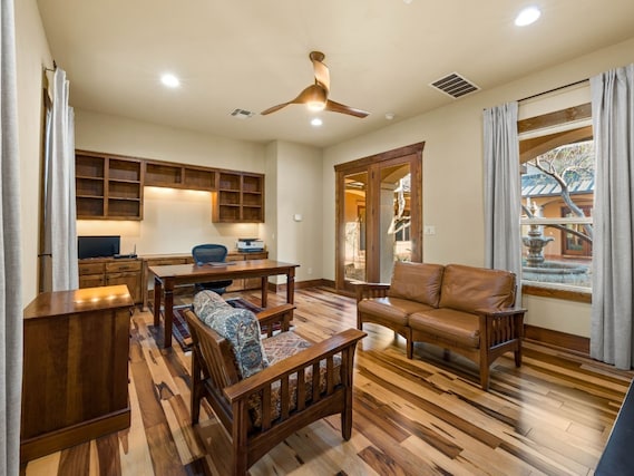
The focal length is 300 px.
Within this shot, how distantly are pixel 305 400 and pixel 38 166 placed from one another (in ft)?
9.19

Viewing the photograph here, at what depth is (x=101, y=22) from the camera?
8.44 ft

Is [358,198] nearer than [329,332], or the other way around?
[329,332]

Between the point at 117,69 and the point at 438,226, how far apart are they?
4.42 metres

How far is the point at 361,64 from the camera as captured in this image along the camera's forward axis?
3189 mm

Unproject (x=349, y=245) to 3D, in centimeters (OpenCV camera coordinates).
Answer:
(63, 16, 594)

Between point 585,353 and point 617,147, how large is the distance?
1.99 metres

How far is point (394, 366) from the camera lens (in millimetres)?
2723

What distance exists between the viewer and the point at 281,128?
207 inches

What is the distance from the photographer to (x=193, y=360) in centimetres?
185

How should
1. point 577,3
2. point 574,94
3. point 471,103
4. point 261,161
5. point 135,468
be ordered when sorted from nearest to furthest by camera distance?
point 135,468
point 577,3
point 574,94
point 471,103
point 261,161

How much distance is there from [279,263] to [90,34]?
3110 millimetres

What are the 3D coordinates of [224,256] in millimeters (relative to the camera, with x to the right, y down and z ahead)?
(-1400, 287, 4537)

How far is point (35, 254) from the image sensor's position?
7.91 ft

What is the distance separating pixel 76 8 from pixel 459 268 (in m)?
4.13

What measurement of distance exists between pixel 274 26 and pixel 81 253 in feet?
13.2

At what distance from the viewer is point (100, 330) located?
5.77ft

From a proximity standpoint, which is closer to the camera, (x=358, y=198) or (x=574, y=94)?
(x=574, y=94)

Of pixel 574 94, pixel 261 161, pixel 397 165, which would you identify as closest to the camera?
pixel 574 94

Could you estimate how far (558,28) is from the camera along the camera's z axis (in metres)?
2.61

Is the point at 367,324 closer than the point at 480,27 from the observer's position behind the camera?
No

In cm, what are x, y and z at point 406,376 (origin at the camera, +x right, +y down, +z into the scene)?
(75, 116, 254)

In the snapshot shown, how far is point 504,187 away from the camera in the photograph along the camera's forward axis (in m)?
3.50
